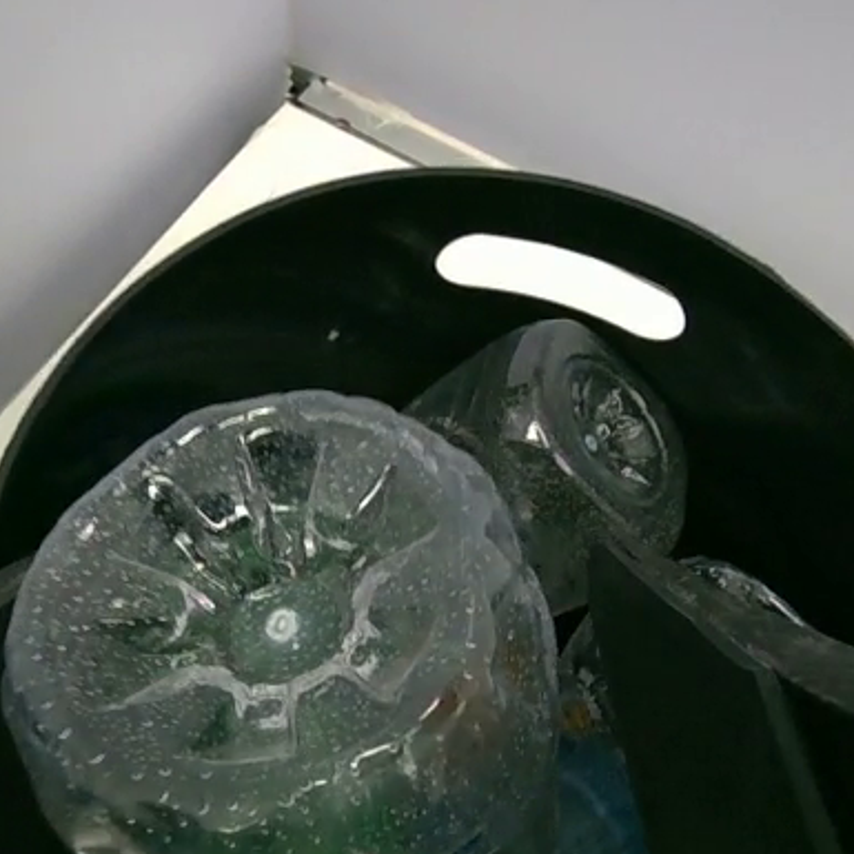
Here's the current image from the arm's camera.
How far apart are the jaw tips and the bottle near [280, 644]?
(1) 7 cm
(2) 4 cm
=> 2
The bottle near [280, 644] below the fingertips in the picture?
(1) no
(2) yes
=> 2
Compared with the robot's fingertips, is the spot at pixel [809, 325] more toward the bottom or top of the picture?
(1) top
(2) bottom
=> 1
